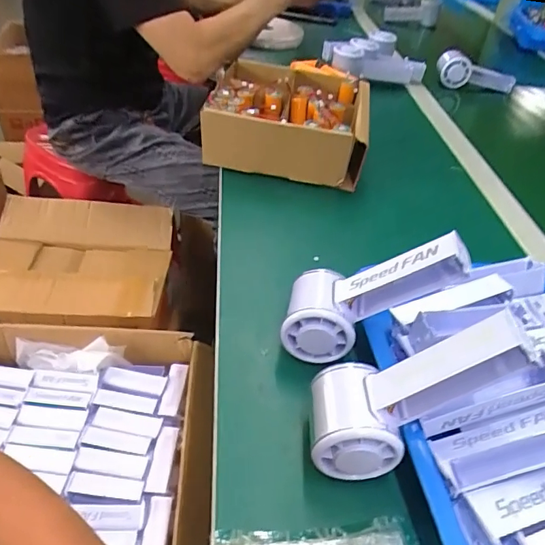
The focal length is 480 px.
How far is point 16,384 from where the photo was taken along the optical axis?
0.783 meters

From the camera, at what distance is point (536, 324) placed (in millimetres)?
384

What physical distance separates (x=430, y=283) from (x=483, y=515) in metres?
0.155

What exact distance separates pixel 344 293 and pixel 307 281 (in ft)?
0.122

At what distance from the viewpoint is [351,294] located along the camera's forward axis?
0.376 m

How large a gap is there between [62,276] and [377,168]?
0.746 m

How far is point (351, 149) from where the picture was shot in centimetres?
58.9

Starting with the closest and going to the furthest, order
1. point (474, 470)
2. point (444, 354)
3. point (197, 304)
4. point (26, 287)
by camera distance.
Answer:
point (444, 354)
point (474, 470)
point (26, 287)
point (197, 304)

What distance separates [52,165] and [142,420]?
0.755 metres

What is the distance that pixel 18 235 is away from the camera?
3.721 ft

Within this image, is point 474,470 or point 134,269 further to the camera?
point 134,269

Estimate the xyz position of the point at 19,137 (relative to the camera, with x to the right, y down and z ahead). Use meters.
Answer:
(-1.021, -0.545, 1.945)

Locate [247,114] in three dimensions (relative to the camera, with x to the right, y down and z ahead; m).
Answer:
(-0.030, -0.191, 0.584)

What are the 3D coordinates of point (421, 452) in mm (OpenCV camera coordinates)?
(99, 120, 321)

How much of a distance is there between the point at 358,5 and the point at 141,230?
109.5 centimetres

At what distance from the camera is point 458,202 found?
57.9cm

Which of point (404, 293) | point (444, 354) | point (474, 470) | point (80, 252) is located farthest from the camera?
point (80, 252)

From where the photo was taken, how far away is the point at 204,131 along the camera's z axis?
25.95 inches

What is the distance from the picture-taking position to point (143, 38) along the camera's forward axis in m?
0.962

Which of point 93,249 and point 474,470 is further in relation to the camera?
point 93,249

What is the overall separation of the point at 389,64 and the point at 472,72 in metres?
0.211

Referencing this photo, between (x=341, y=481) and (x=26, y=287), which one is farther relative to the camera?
(x=26, y=287)

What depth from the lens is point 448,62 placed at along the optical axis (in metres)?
1.013
